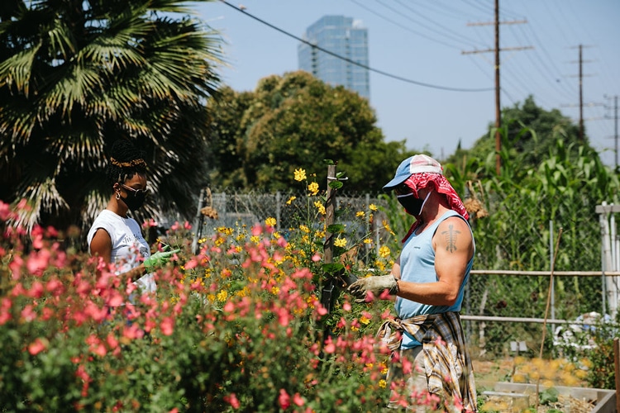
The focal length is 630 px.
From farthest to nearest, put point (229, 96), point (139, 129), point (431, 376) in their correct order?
point (229, 96) → point (139, 129) → point (431, 376)

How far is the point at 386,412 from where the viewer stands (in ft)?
7.02

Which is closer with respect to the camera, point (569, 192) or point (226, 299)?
point (226, 299)

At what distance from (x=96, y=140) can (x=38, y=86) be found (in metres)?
0.83

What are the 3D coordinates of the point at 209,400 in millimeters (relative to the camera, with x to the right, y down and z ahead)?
(-301, 582, 1884)

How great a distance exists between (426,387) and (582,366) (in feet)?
12.4

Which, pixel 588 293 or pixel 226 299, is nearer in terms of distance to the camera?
pixel 226 299

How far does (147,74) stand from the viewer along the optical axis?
22.6ft

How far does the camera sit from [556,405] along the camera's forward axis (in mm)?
4723

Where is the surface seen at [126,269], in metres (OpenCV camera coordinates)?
(-0.73, 0.25, 2.49)

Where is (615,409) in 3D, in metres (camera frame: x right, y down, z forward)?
(2.27, 1.51, 4.66)

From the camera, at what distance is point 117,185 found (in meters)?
2.91

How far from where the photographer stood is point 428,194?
268 cm

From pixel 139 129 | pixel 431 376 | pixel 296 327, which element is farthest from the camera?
pixel 139 129

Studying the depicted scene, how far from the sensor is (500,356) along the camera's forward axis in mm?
7023

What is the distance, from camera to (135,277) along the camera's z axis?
2.52 metres

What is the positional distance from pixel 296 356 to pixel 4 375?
2.79 feet

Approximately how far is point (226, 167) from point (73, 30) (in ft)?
86.2

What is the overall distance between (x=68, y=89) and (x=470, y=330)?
5056 millimetres

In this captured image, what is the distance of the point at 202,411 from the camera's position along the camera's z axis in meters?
1.92

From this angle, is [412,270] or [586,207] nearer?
[412,270]

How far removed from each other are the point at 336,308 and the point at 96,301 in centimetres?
132

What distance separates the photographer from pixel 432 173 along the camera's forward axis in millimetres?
2676
